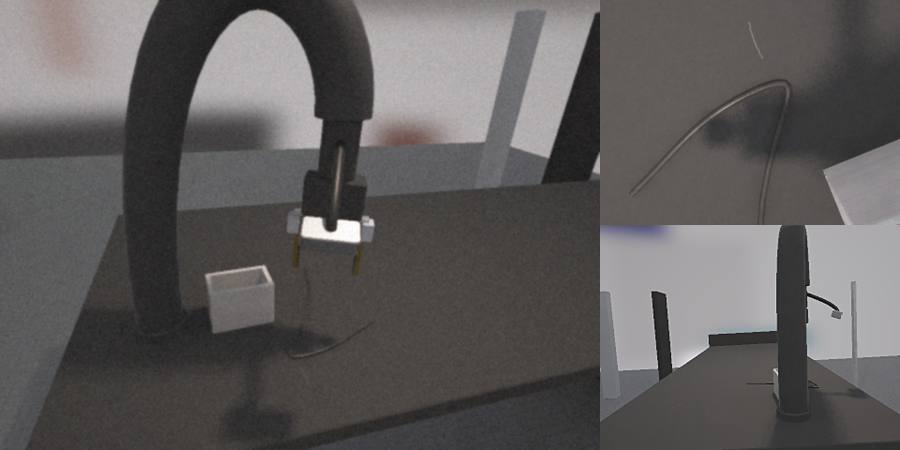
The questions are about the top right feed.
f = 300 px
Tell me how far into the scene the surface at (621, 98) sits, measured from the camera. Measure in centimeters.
That's 24.1 cm.
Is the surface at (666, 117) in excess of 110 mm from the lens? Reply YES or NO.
YES
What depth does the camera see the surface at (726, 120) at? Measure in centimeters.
Around 25.4 cm.
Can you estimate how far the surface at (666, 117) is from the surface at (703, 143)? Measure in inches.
It comes to 1.5 in.
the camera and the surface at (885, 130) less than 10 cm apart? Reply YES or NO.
NO
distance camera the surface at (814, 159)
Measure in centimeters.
About 27.3 cm.
